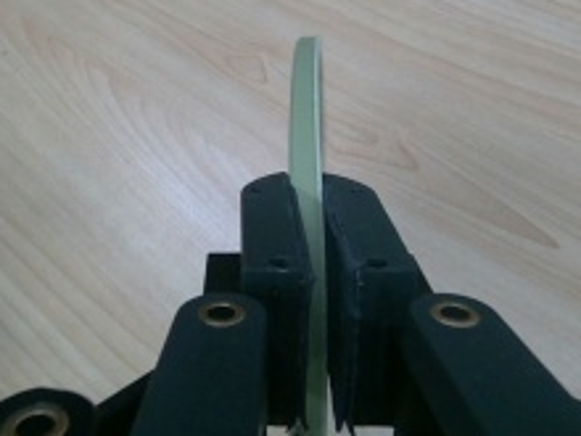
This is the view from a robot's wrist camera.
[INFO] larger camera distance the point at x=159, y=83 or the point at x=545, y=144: The point at x=159, y=83.
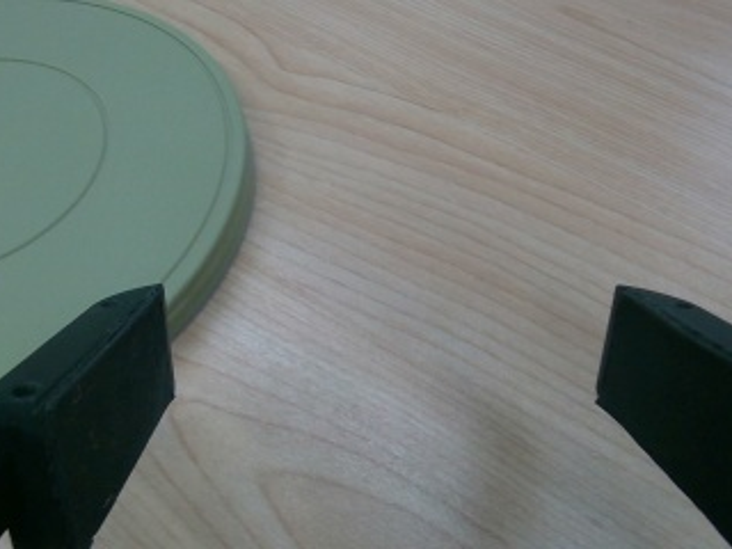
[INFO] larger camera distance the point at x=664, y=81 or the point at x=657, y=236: The point at x=664, y=81.
